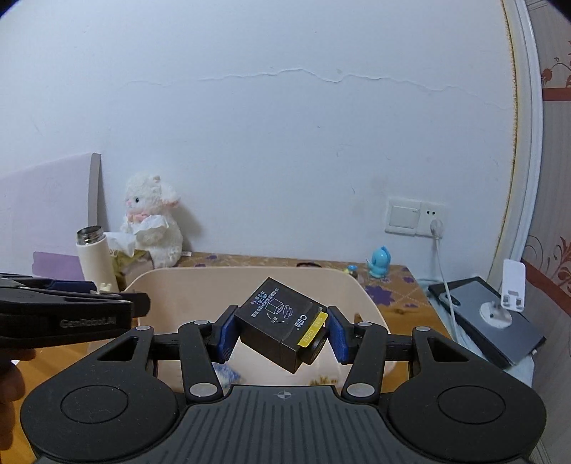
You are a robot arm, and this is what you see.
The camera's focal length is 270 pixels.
### What depth does the camera see the beige plastic bin @ (183, 295) at, in centimeters? Round it.
roughly 36 centimetres

### For a two-finger grasp, how wide is the black box @ (276, 316), in centimeters? Round it.
roughly 4 centimetres

